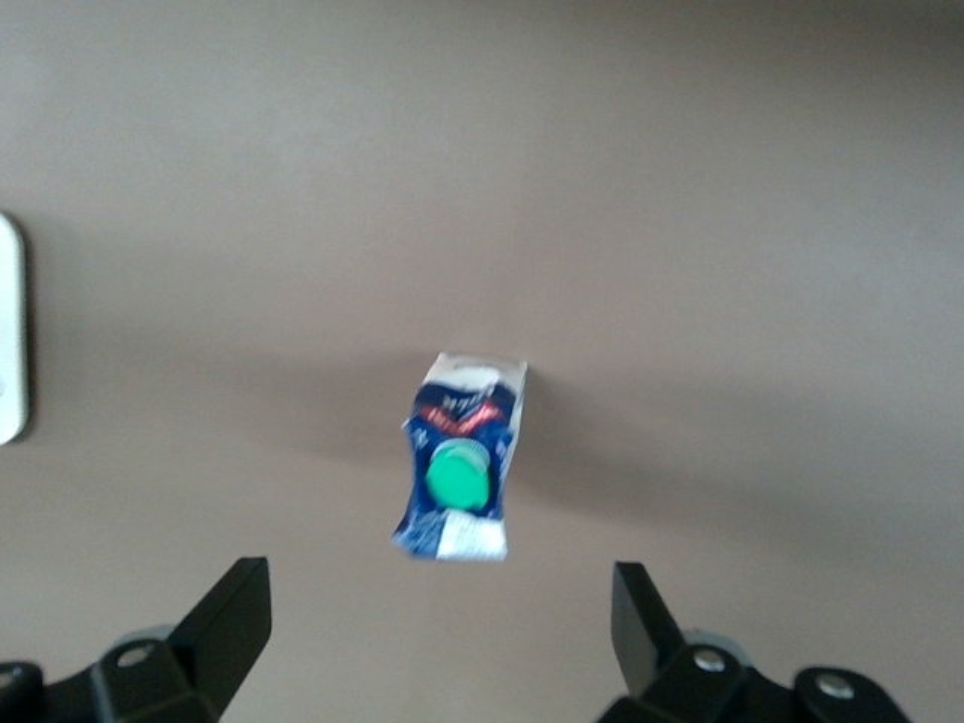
measured fingertip distance to the green cap: 13 centimetres
